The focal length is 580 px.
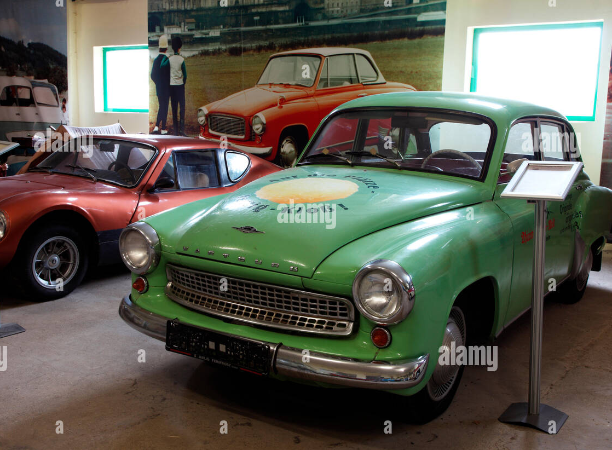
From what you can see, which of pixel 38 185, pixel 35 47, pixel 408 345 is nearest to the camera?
pixel 408 345

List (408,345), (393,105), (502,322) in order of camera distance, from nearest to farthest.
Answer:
(408,345) < (502,322) < (393,105)

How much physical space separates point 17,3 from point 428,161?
10.5 meters

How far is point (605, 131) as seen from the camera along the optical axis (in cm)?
689

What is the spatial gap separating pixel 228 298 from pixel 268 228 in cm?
39

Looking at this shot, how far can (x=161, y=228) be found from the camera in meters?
3.08

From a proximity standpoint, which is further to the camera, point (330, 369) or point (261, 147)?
point (261, 147)

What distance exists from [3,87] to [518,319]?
1024 cm

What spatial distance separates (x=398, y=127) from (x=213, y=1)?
6.82m

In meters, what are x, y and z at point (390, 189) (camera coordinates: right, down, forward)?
(0.46, -0.19, 3.14)

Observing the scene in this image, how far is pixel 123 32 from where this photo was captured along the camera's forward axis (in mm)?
10959

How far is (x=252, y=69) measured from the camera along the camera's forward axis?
899 cm

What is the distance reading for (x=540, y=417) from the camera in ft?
9.14

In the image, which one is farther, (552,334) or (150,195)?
(150,195)

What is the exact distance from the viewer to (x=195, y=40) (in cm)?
968

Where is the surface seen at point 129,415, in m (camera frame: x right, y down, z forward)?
(-0.86, 0.93, 2.81)

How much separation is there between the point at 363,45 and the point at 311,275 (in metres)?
6.23

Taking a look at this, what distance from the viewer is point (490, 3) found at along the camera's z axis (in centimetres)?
749

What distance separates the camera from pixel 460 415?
113 inches

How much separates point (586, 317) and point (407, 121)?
7.18 ft

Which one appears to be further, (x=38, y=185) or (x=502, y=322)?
(x=38, y=185)

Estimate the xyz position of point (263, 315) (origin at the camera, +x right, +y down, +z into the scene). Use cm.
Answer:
(-19, 41, 261)

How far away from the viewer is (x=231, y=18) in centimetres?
926
